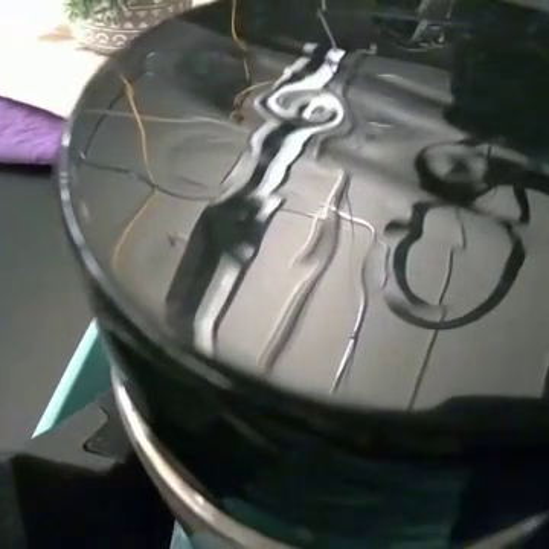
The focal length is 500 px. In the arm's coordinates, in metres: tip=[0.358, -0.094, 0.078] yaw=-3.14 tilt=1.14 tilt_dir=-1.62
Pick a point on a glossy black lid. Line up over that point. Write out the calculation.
Glossy black lid: at (354, 229)
Going straight down, the gripper lands at: (281, 366)
Error right in the image: about 0.002 m
Error up in the image: about -0.006 m (as if seen from straight overhead; perspective puts the point's pixel above the landing spot)
Image right, in the arm's axes = (cos(yaw), sin(yaw)) = (cos(-3.14), sin(-3.14)) = (-1.000, -0.002)
Image up, in the arm's axes = (-sin(yaw), cos(yaw)) = (0.002, -1.000)
Move = error right * image right + error up * image up = 0.002 * (-1.000, -0.002) + (-0.006) * (0.002, -1.000) = (-0.002, 0.006) m
Target = tip + move = (0.358, -0.094) + (-0.002, 0.006) = (0.356, -0.088) m
Length of the move = sqrt((-0.002)^2 + 0.006^2) = 0.006 m
Already lined up (within 0.02 m)? 0.006 < 0.02, so yes
